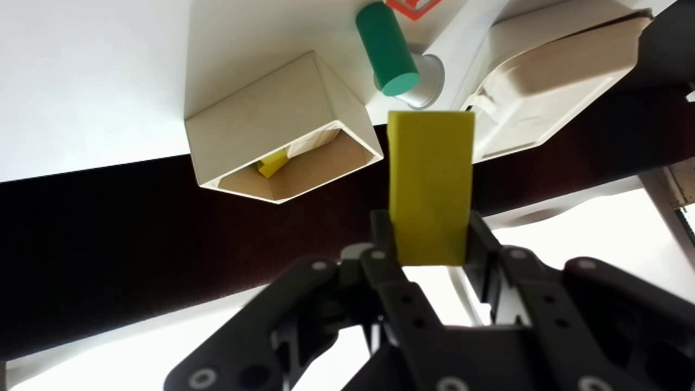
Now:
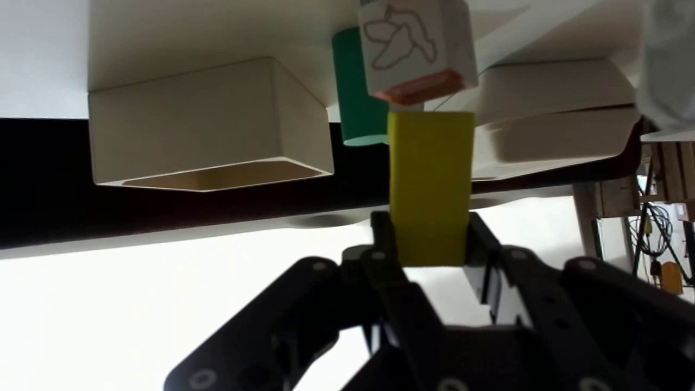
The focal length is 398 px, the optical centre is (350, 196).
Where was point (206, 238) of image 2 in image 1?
hidden
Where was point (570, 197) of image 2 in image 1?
[641, 190]
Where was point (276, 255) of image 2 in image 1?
hidden
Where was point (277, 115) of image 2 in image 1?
[327, 90]
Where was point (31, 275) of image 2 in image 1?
[139, 355]
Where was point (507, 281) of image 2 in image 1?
on the gripper
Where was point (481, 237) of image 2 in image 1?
on the gripper
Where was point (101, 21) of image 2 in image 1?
[194, 41]
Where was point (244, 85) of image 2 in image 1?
[297, 77]
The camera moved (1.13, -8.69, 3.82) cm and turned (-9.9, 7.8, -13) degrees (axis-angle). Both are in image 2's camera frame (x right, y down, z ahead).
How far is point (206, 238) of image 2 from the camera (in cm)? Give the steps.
In image 1: hidden, so can't triangulate
Estimated depth: about 104.1 cm
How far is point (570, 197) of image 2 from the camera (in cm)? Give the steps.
In image 1: (641, 190)
Lens distortion: small
Corrected for the turn = (641, 190) rotated by (9.9, -7.8, 13) degrees = (568, 179)
Parallax in y = 179 - 197 = -18 px
Pixels from centre = 179 - 196 = -17 px
Depth = (focal length * move down - pixels from centre * move ahead) / parallax = (398 * (-8.69) - (-17) * 3.82) / (-18) = (-3458.62 - (-64.94)) / (-18) = -3393.68 / (-18) = 188.5 cm
